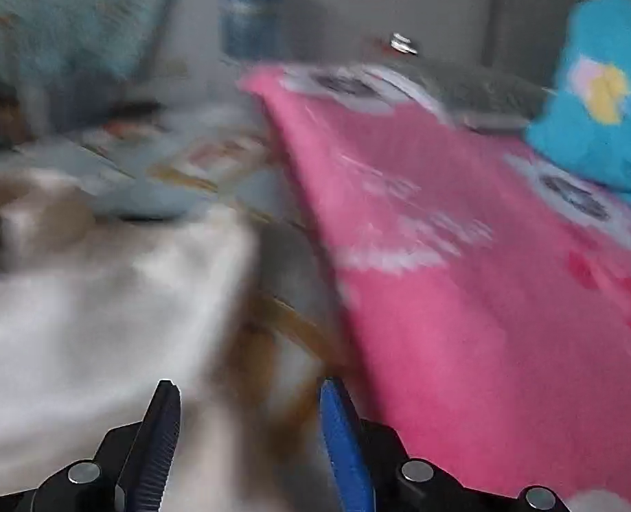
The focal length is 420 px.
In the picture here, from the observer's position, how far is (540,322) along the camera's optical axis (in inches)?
11.01

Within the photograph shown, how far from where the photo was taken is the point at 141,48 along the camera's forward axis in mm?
1558

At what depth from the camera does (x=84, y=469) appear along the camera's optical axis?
6.3 cm

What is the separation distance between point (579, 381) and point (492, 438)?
3.62 inches

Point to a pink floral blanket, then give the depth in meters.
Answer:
(513, 319), 0.275 meters

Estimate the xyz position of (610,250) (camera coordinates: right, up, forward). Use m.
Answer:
(0.357, 0.015, 0.416)

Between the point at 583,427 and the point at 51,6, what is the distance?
2020 millimetres

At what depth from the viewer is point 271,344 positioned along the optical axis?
0.839ft

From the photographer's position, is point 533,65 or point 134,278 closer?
point 134,278

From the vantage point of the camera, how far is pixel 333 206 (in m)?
0.400

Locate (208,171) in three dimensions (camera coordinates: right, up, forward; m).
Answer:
(-0.116, 0.095, 0.448)

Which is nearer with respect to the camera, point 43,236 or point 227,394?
point 227,394

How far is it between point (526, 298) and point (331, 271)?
159 mm

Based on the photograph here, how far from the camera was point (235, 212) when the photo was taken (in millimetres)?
327

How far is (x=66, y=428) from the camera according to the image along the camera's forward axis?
0.604 ft

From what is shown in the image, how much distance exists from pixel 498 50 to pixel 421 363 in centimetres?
234.7

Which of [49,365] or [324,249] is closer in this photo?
[49,365]

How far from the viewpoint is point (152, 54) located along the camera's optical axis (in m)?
1.593
